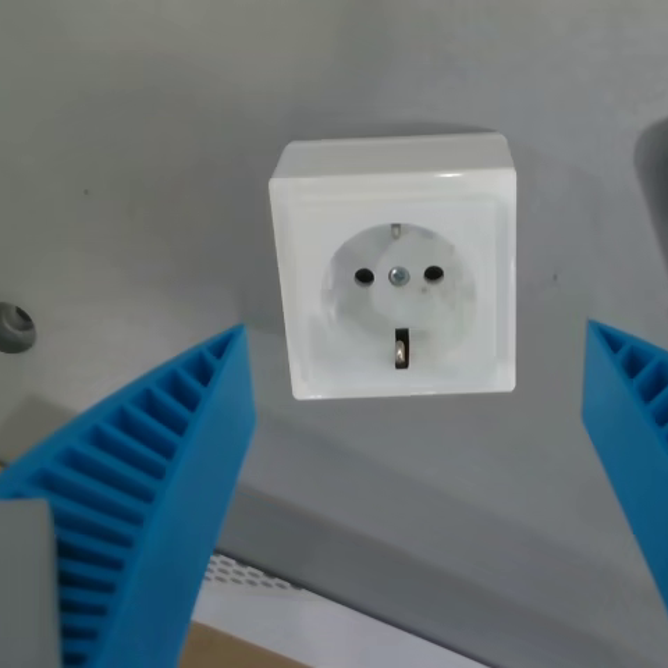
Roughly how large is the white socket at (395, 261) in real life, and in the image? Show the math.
Real span: about 7.3 cm
Edges: (391, 138), (401, 394)
Span in pixels = sqrt((401 - 391)^2 + (394 - 138)^2) = 256 px
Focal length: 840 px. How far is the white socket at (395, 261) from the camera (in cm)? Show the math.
Depth = focal length * real span / span in pixels = 840 * 7.3 / 256 = 24.0 cm
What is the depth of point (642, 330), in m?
0.271
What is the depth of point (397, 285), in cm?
23.1
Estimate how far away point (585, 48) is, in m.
0.236
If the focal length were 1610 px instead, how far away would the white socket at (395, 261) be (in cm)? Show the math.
Depth = focal length * real span / span in pixels = 1610 * 7.3 / 256 = 45.9 cm
